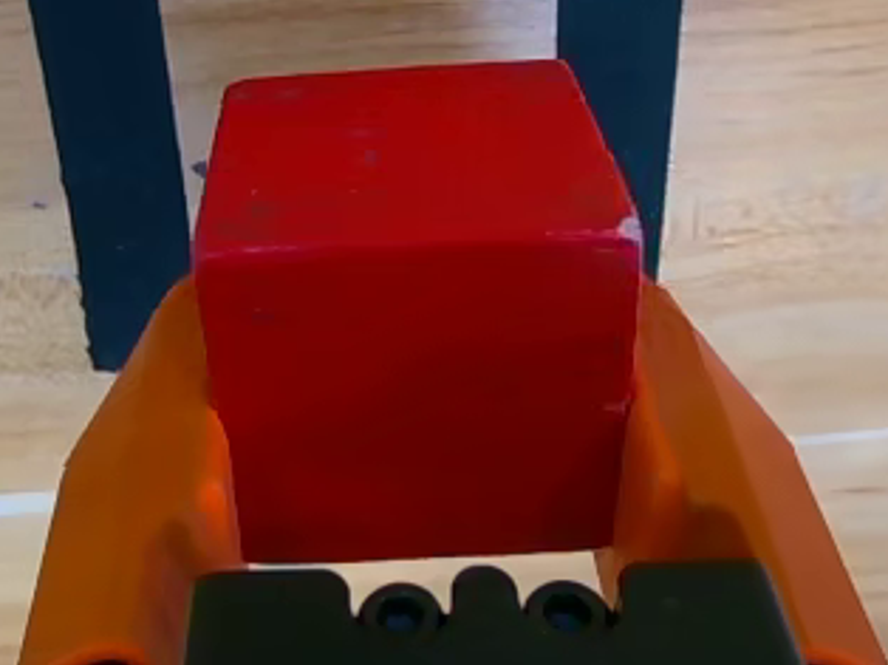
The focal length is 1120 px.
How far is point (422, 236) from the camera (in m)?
0.104
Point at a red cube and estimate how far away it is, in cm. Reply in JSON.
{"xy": [419, 247], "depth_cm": 10.3}
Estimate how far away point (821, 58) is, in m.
0.180
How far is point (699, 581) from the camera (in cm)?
8.0
